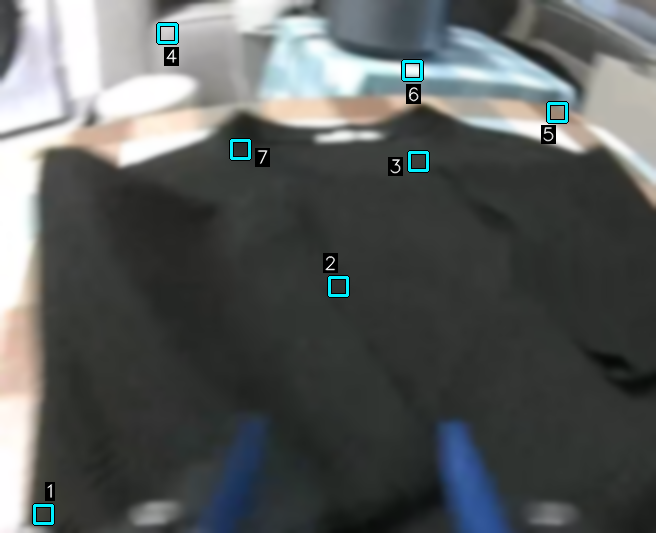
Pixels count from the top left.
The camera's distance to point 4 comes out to 127.5 centimetres.
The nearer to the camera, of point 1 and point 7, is point 1.
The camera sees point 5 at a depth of 49.1 centimetres.
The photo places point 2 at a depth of 22.5 centimetres.
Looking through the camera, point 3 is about 32.4 centimetres away.
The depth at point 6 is 83.4 centimetres.
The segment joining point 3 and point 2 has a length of 14.4 centimetres.
